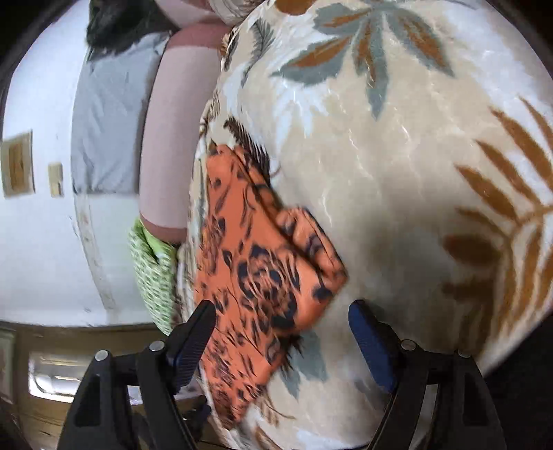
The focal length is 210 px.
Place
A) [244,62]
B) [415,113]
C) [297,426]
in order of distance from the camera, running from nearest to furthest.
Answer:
[415,113], [297,426], [244,62]

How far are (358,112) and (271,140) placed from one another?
0.279 feet

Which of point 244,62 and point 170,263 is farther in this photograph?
point 170,263

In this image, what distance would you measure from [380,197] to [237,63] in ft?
1.252

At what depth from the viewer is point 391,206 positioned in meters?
0.097

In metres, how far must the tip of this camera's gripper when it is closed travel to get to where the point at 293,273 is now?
0.024

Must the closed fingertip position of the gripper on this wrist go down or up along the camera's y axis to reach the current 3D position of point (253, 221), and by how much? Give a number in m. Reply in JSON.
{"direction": "up", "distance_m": 0.056}

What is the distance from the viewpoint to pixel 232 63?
1.024 feet

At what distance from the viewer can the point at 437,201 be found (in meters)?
0.076

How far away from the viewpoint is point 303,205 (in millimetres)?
157

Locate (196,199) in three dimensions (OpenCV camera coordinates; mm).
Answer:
(-220, -116, 526)

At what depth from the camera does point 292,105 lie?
0.142 meters

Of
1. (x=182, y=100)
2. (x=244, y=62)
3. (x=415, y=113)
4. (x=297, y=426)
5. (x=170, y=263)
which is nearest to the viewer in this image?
(x=415, y=113)

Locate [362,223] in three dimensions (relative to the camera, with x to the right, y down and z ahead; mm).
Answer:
(46, -11, 113)

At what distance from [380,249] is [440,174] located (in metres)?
0.051

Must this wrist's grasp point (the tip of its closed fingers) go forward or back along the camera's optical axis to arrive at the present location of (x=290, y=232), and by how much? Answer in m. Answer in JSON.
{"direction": "forward", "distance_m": 0.032}

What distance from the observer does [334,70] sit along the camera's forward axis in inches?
4.39

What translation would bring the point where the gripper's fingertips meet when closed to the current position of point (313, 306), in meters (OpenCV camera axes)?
(0.021, 0.006, 0.009)

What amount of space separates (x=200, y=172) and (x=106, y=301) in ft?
4.227

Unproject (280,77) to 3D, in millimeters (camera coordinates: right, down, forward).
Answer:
(1, -147, 146)

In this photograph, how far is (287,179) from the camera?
0.547 feet

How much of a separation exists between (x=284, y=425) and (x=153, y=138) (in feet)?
2.616

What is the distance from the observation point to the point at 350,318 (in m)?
0.108

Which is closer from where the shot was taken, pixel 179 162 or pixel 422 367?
pixel 422 367

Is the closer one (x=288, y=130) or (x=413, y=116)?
(x=413, y=116)

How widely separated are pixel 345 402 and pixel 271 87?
27.4cm

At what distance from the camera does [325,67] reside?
11.7 cm
